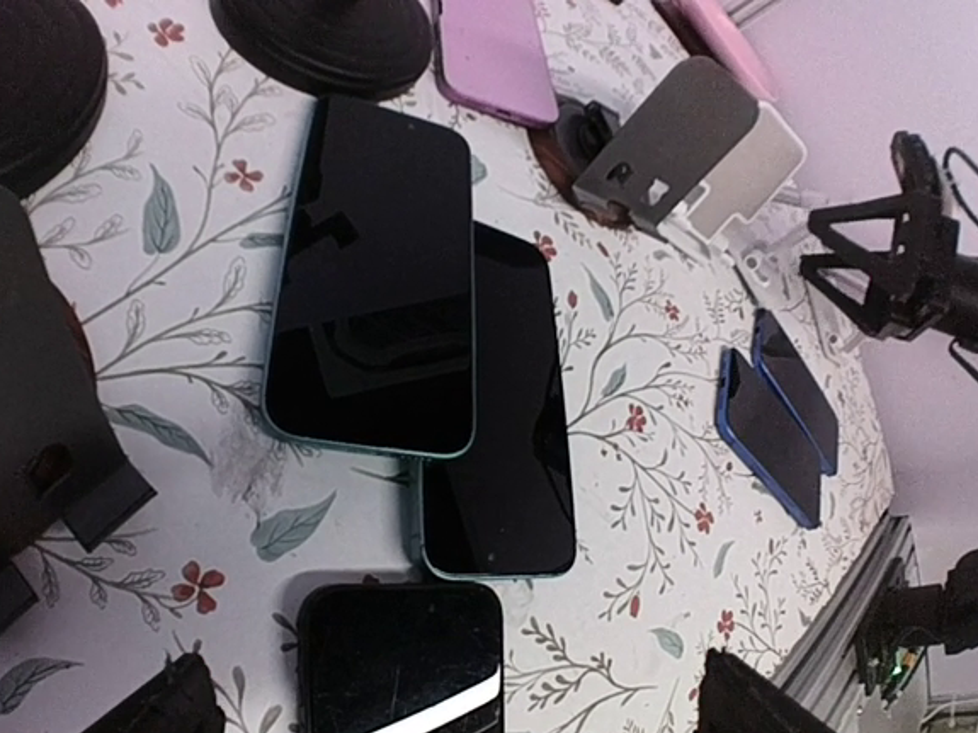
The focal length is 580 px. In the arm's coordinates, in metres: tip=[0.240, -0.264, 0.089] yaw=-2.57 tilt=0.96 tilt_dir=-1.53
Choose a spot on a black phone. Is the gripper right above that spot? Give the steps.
Black phone: at (402, 659)
Where the gripper would land: (306, 653)
Offset right in the picture ≈ 0.031 m
Offset up in the picture ≈ -0.002 m
Picture right, in the arm's axes = (cos(yaw), sin(yaw)) = (cos(-2.57), sin(-2.57)) = (-0.841, -0.541)
Picture up, in the arm's axes = (-sin(yaw), cos(yaw)) = (0.541, -0.841)
Move = offset right · picture right + offset up · picture up = 0.031 · (-0.841, -0.541) + (-0.002) · (0.541, -0.841) = (-0.027, -0.015) m
Target = tip + move = (0.240, -0.264) + (-0.027, -0.015) = (0.213, -0.279) m
Length of the move = √((-0.027)² + (-0.015)²) = 0.031 m
Lined up (within 0.02 m)? 0.031 ≥ 0.02, so no
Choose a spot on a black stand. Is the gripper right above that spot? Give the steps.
Black stand: at (364, 50)
Where the gripper would land: (306, 653)
Offset right in the picture ≈ -0.004 m
Offset up in the picture ≈ 0.237 m
Picture right, in the arm's axes = (cos(yaw), sin(yaw)) = (cos(-2.57), sin(-2.57)) = (-0.841, -0.541)
Picture up, in the arm's axes = (-sin(yaw), cos(yaw)) = (0.541, -0.841)
Move = offset right · picture right + offset up · picture up = -0.004 · (-0.841, -0.541) + 0.237 · (0.541, -0.841) = (0.132, -0.197) m
Target = tip + move = (0.240, -0.264) + (0.132, -0.197) = (0.372, -0.461) m
Length of the move = √(0.132² + (-0.197)²) = 0.237 m
Lined up (within 0.02 m)? 0.237 ≥ 0.02, so no
